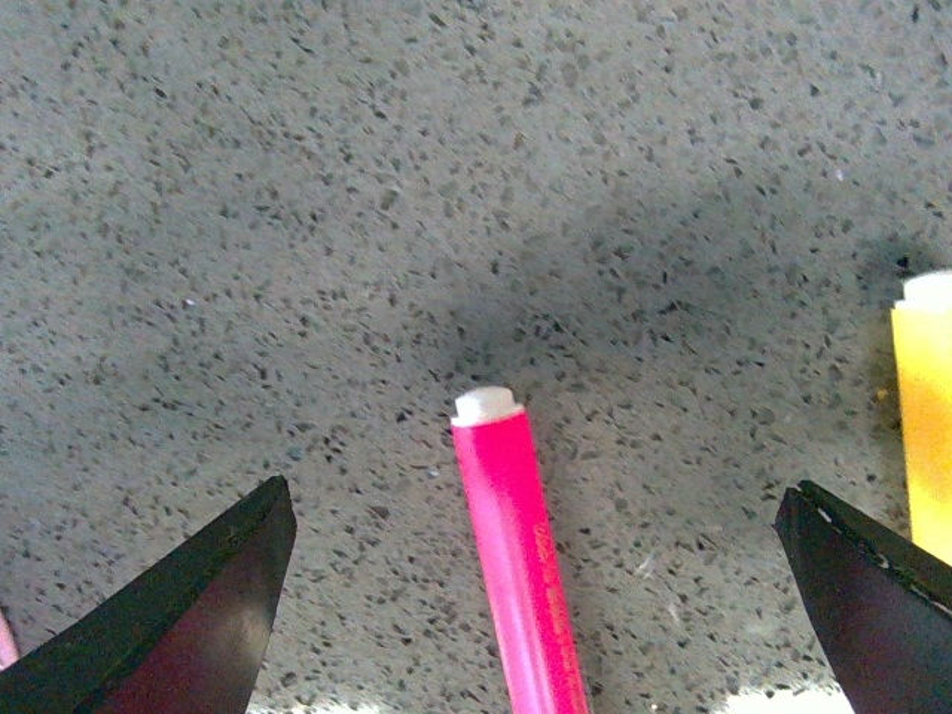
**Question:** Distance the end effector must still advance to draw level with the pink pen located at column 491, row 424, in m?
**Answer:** 0.018m ahead.

